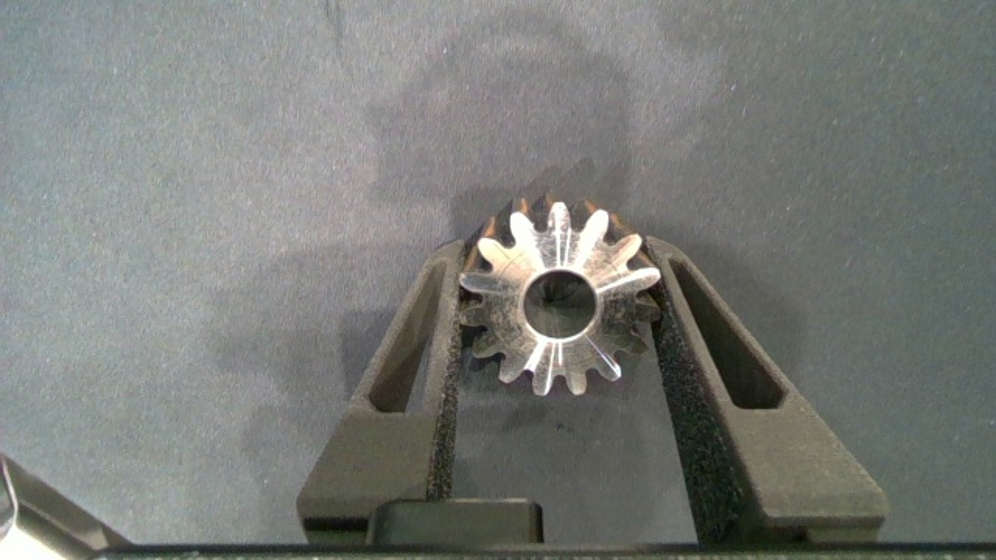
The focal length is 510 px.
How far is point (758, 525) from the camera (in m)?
0.06
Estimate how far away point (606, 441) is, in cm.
13.8
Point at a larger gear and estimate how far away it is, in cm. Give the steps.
Position in the image: (562, 308)
Edges: (560, 203), (560, 375)
Size in the image = 375 - 203 = 172 px
True size ~ 3.7 cm
Distance = focal length * true size / size in the image = 510 * 3.7 / 172 = 11.0 cm
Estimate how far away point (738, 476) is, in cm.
6.8
